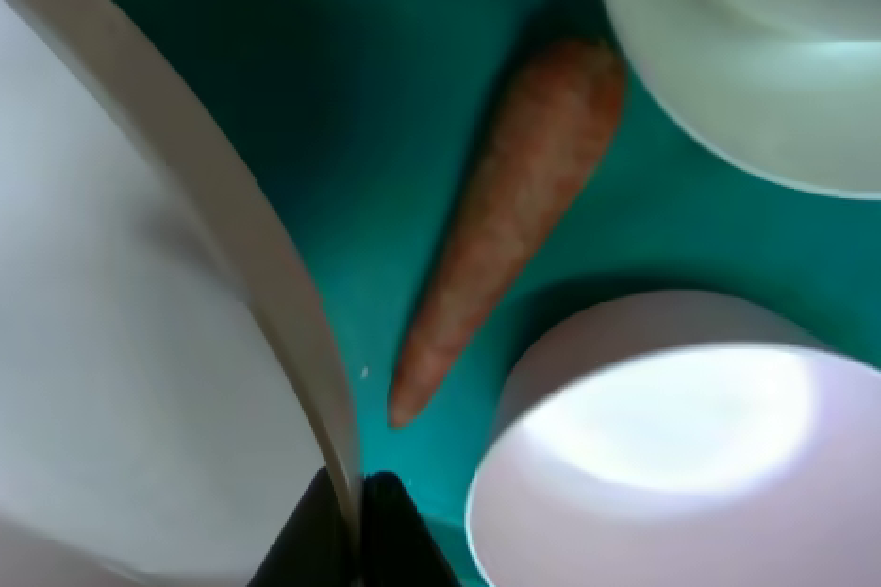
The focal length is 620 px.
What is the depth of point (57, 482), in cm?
13.6
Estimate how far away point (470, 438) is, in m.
0.22
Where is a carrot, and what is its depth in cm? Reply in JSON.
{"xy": [559, 110], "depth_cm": 14.4}
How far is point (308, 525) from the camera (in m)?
0.07
